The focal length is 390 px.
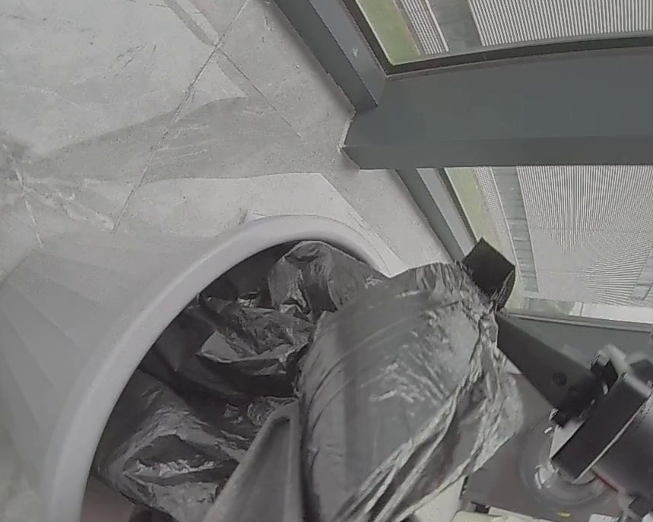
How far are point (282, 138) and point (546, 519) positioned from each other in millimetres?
1917

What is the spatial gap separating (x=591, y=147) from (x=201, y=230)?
0.474m

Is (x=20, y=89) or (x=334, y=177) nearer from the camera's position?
(x=20, y=89)

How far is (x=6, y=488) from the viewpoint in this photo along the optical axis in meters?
0.259

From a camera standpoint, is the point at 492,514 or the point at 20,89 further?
the point at 492,514

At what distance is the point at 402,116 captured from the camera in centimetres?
56.6

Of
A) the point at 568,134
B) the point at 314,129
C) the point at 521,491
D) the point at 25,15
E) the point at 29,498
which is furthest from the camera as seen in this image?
the point at 521,491

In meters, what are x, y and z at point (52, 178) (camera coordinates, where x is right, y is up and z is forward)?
(-0.223, 0.062, 0.274)

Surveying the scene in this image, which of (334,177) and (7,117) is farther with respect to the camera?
(334,177)

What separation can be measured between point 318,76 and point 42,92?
0.388 metres

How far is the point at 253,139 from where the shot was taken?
0.452 meters

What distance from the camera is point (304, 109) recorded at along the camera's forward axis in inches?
20.57

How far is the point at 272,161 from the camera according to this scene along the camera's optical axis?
0.485 m

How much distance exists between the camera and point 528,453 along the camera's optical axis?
160.6 centimetres

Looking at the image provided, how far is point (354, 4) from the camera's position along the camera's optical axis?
0.503 meters

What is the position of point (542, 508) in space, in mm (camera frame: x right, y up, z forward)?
(942, -1105, 1488)

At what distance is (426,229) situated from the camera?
0.936 meters

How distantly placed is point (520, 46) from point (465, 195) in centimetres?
47.9

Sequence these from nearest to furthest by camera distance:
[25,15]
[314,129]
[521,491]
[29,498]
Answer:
[25,15] → [29,498] → [314,129] → [521,491]

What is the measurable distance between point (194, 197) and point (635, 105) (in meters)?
0.530

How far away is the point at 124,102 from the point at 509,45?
52.4 cm

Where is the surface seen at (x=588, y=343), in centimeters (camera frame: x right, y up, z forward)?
(111.5, -37.4, 151.7)

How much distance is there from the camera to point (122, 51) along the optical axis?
0.986 ft
